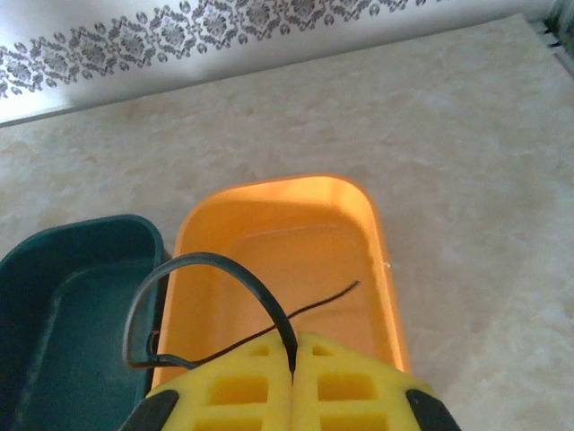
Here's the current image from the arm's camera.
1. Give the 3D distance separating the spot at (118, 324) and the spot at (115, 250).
75 millimeters
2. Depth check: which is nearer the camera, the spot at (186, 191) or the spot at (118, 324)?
the spot at (118, 324)
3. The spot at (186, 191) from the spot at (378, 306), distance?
248 millimeters
